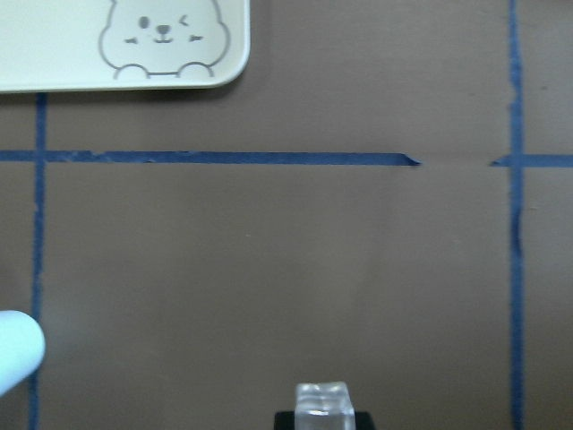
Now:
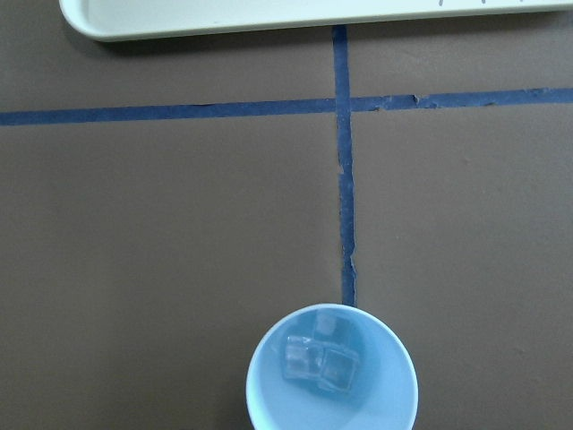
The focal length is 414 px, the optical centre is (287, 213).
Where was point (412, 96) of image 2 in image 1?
[91, 152]
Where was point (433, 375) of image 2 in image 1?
[90, 368]
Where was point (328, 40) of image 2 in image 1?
[32, 103]
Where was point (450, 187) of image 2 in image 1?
[114, 226]
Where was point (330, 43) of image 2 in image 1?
[34, 105]
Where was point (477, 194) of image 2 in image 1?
[133, 233]
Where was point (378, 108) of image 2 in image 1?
[66, 160]
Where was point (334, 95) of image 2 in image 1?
[33, 148]
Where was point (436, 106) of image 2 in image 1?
[108, 161]
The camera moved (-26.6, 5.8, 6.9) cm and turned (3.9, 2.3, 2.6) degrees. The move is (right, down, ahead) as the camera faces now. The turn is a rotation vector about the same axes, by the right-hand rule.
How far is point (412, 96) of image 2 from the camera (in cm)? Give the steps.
In image 1: (91, 152)
Lens distortion: small
Corrected for the turn = (91, 152) rotated by (-3.9, -2.3, -2.6) degrees = (70, 189)
Shift in x = 70 − 412 = -342 px
Pixels from centre = 70 − 287 = -217 px
Depth = (focal length × move right − pixels from centre × move ahead) / shift = (414 × (-26.6) − (-217) × 6.9) / (-342) = (-11012.4 − (-1497.3)) / (-342) = -9515.1 / (-342) = 27.8 cm
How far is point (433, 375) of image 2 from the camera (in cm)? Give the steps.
In image 1: (90, 368)
Lens distortion: small
Corrected for the turn = (90, 368) rotated by (-3.9, -2.3, -2.6) degrees = (71, 414)
Shift in x = 71 − 433 = -362 px
Pixels from centre = 71 − 287 = -216 px
Depth = (focal length × move right − pixels from centre × move ahead) / shift = (414 × (-26.6) − (-216) × 6.9) / (-362) = (-11012.4 − (-1490.4)) / (-362) = -9522 / (-362) = 26.3 cm
